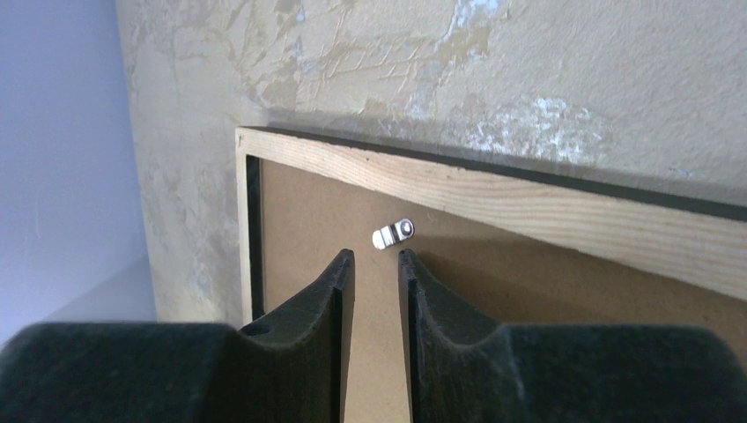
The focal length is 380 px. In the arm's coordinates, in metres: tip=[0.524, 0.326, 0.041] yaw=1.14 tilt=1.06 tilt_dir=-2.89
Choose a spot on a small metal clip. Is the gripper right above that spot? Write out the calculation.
Small metal clip: pixel (393, 233)
Spot straight below the gripper: (413, 248)
Offset right in the image ~ -0.001 m
Offset up in the image ~ 0.009 m
Image right, in the arm's axes = (cos(yaw), sin(yaw)) = (cos(1.14), sin(1.14)) = (0.418, 0.909)
Image up, in the arm's axes = (-sin(yaw), cos(yaw)) = (-0.909, 0.418)
Move = offset right * image right + offset up * image up = -0.001 * (0.418, 0.909) + 0.009 * (-0.909, 0.418) = (-0.009, 0.003) m
Target = tip + move = (0.524, 0.326) + (-0.009, 0.003) = (0.515, 0.329) m
Length of the move = sqrt((-0.009)**2 + 0.003**2) = 0.009 m
Lined up (within 0.02 m)? 0.009 < 0.02, so yes
